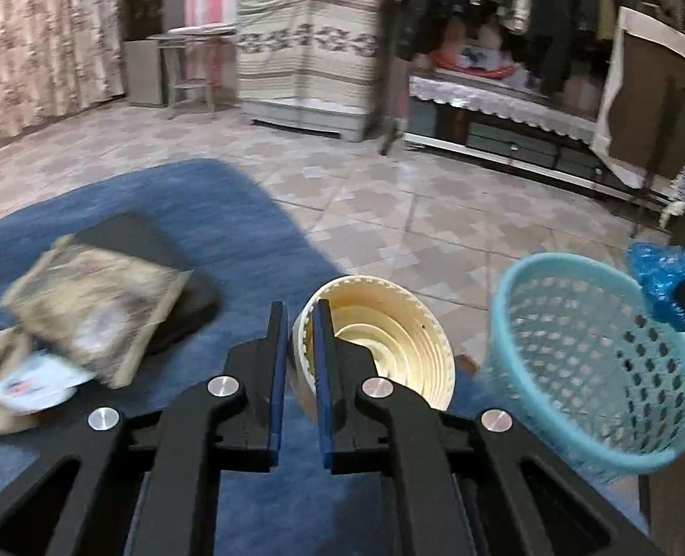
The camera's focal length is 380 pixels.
depth reading for the basket at pixel (592, 371): 39.9cm
sensor-to-point (253, 201) distance: 38.7cm
estimated depth of point (5, 338): 18.4cm
point (491, 287) distance from lens: 113.6cm
point (411, 161) depth from viewpoint: 185.6cm
viewer distance to point (403, 333): 14.1cm
